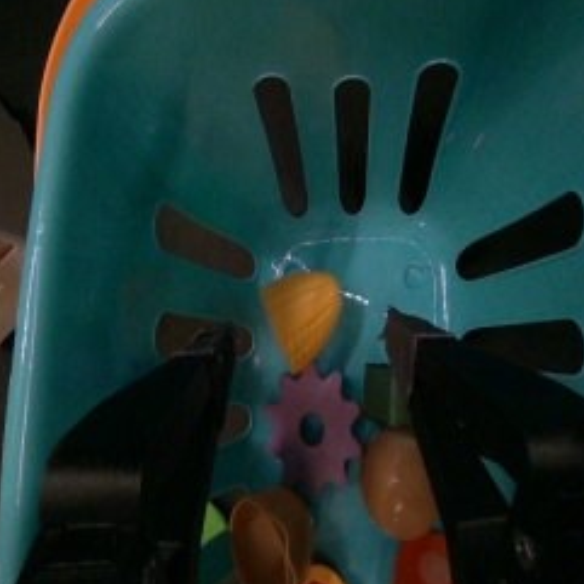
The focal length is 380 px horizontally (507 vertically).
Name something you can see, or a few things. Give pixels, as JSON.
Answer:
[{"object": "basket", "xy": [151, 124]}]

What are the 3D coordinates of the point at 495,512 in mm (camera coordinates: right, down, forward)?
(55, 45, 102)

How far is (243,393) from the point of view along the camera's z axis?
0.209 meters

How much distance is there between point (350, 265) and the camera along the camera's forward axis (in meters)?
0.209

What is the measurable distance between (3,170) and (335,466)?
0.772 ft

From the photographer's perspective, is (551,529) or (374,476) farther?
(374,476)

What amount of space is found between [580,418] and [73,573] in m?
0.097

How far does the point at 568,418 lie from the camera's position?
7.5cm

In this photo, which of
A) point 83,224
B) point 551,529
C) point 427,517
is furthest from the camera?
point 427,517

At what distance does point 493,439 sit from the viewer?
8.1cm

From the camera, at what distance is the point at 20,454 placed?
9.8cm

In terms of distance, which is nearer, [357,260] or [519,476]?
[519,476]

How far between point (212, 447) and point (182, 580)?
28 mm

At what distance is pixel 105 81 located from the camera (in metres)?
0.114

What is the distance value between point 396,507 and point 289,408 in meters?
0.065

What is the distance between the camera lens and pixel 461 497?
104 millimetres

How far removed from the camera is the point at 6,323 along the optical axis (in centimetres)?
23.9

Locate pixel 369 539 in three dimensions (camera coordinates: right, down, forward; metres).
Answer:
(0.040, 0.097, 0.199)
